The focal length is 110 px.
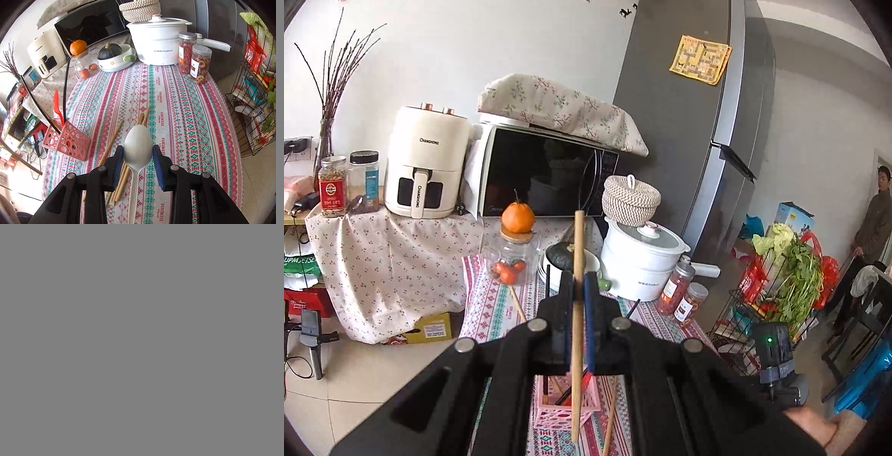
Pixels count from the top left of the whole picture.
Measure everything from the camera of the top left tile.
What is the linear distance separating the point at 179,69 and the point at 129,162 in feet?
1.163

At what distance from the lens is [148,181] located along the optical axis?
0.187 metres

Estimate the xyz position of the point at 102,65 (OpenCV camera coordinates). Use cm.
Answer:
(-15.1, -22.9, 37.4)

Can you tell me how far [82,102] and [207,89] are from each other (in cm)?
42.8

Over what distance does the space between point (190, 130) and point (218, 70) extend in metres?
0.676

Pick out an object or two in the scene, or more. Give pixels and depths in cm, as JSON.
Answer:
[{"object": "worktop", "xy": [190, 120], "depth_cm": 23.4}, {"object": "white spoon", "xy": [137, 148], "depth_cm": 11.7}]

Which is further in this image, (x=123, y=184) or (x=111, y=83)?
(x=111, y=83)

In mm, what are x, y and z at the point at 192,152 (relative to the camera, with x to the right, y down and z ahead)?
(113, 65, 196)

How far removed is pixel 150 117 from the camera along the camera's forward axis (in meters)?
0.263

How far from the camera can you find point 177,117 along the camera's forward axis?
0.246m

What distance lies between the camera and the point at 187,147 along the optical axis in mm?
204

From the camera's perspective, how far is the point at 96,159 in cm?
23.1

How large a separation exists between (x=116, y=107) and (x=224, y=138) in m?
0.297

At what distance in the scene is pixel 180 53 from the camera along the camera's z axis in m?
0.271

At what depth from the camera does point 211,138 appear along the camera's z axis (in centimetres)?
19.8

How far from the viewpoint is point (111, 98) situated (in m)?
0.327

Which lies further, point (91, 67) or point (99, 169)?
point (91, 67)

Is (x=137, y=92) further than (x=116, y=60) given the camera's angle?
No
